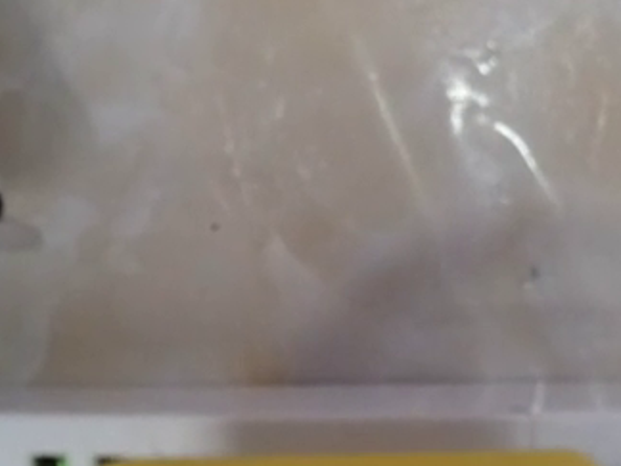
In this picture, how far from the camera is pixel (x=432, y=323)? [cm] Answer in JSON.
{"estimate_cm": 15.7}
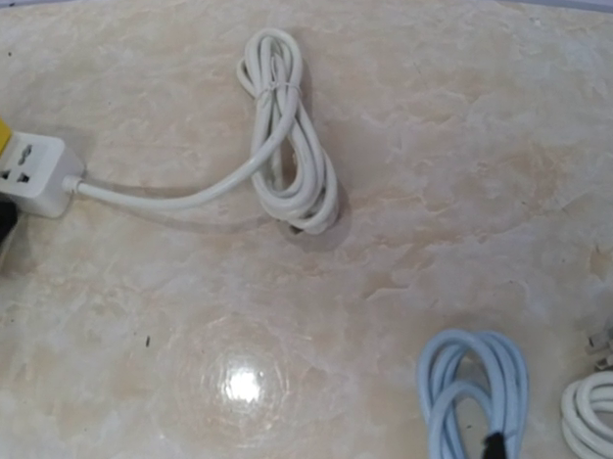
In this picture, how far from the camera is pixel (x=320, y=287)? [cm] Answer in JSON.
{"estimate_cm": 29.6}
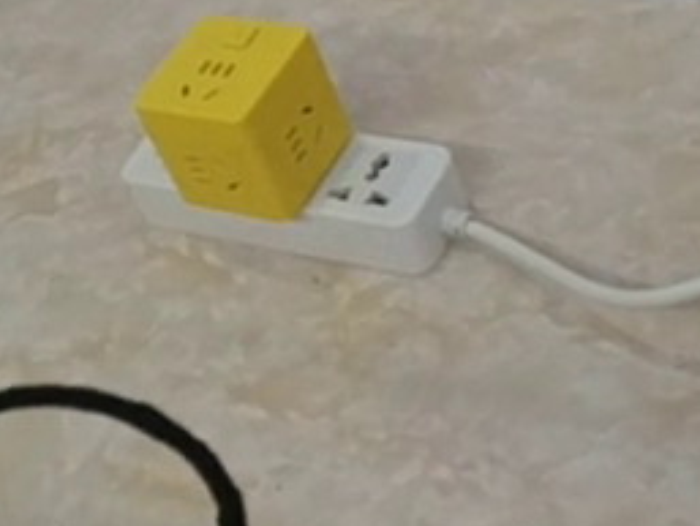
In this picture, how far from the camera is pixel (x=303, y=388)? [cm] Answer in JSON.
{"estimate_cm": 56.1}
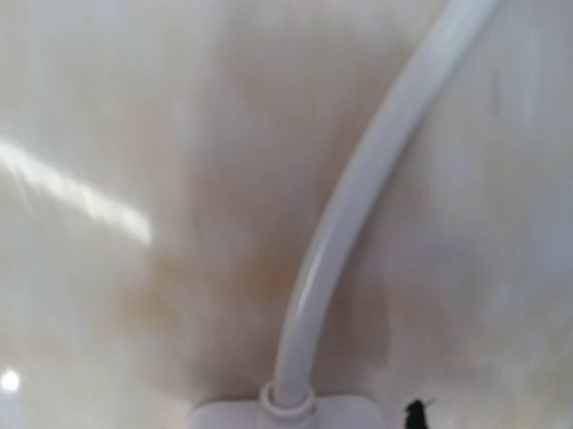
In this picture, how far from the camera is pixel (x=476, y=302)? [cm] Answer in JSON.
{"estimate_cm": 9.7}
